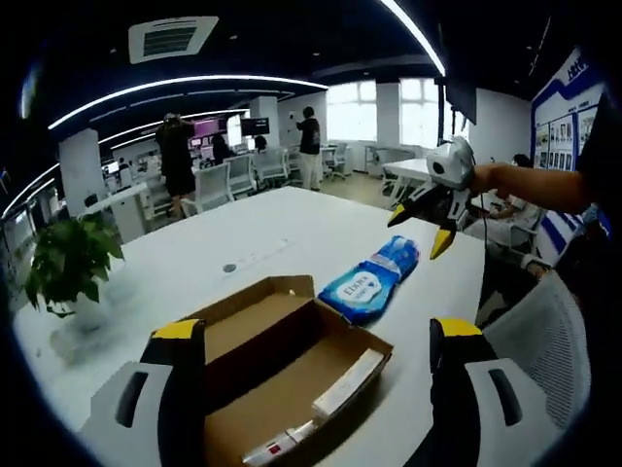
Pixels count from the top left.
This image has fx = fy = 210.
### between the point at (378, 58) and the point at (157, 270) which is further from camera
the point at (378, 58)

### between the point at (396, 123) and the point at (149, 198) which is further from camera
the point at (396, 123)

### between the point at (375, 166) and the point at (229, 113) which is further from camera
the point at (229, 113)

